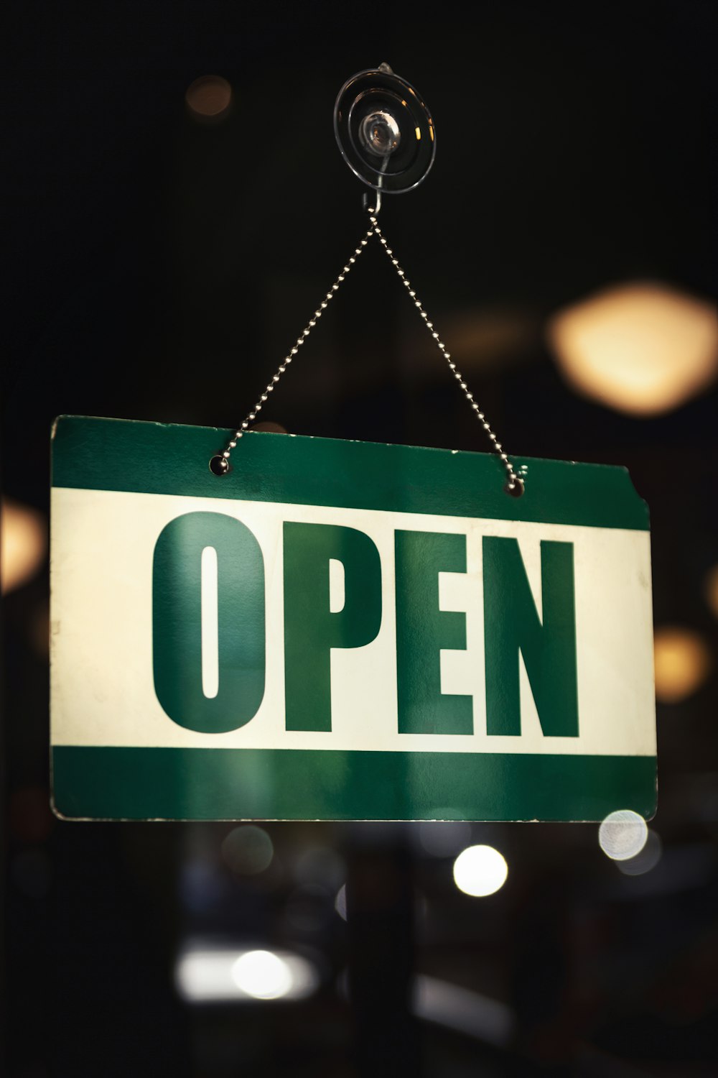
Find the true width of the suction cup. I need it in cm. 5.8
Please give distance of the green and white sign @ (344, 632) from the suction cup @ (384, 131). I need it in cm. 23.0
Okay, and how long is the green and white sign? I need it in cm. 26.1
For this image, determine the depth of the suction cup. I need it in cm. 82.4
